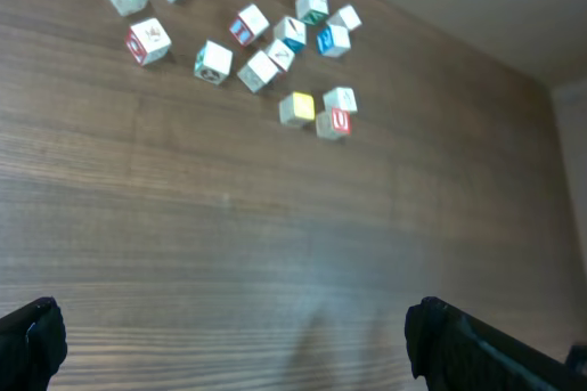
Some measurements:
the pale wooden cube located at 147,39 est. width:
4 cm.
